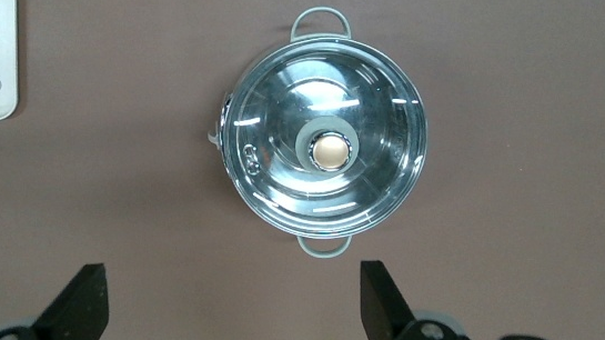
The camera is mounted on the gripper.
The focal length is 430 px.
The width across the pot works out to 24.1 cm.
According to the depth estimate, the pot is 45.8 cm from the camera.
